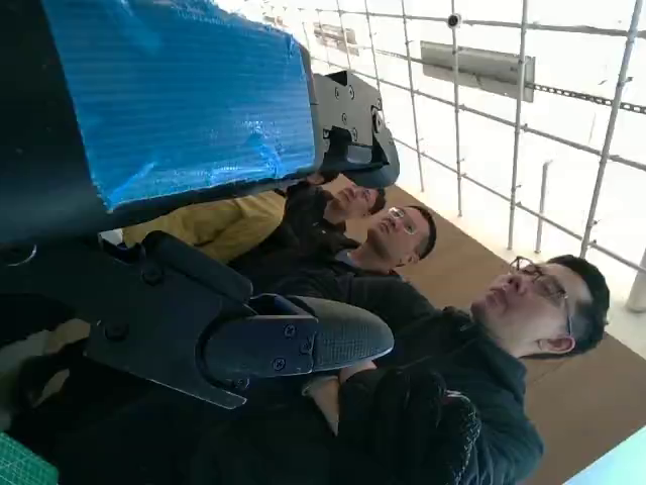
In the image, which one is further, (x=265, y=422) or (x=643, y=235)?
(x=643, y=235)

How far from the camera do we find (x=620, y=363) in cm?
149.1

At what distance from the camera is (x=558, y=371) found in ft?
4.982

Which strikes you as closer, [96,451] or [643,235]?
[96,451]

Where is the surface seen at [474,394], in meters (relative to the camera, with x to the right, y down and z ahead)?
(0.250, 0.244, 0.643)

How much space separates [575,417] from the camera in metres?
1.375

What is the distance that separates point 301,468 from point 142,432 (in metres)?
0.297

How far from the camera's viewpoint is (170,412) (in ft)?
2.204

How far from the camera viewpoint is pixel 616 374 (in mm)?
1463

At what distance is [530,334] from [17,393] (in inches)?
71.15

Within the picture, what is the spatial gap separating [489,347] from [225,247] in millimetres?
857

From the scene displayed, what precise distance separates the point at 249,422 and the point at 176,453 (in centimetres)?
12.7

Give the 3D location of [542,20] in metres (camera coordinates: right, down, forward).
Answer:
(1.379, -1.401, 2.447)

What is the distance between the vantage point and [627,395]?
1396 millimetres

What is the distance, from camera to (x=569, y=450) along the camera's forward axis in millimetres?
1298

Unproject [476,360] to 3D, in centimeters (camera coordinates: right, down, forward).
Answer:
(27.6, 20.4, 70.0)

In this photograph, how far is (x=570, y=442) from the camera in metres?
1.317

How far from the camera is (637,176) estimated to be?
2.333 metres

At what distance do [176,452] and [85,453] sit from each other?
0.639 feet

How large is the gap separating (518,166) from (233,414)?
9.999 ft
